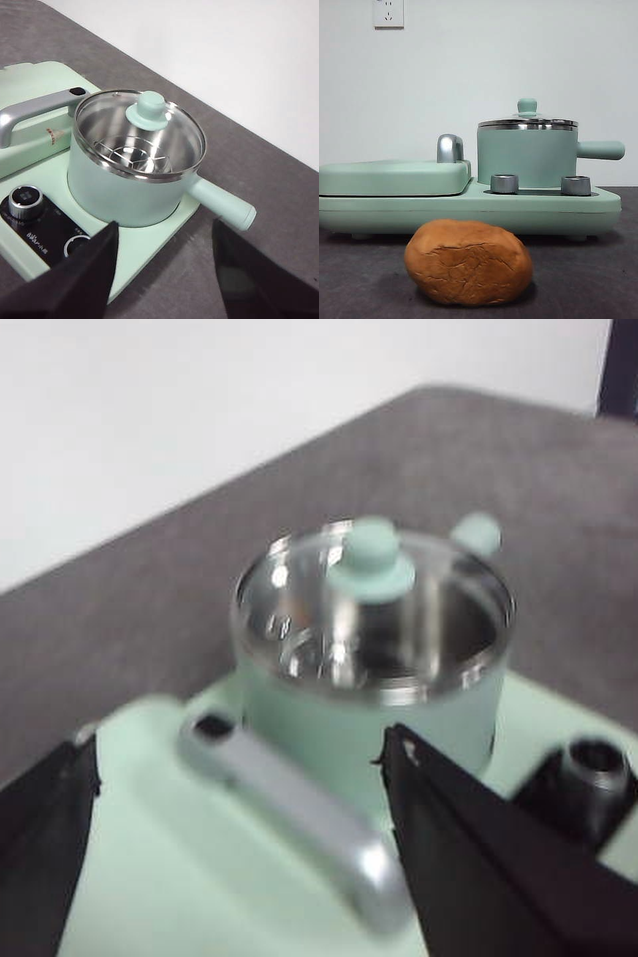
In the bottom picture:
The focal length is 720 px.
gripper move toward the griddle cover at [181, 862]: 2.9 cm left; 17.9 cm down; 17.2 cm forward
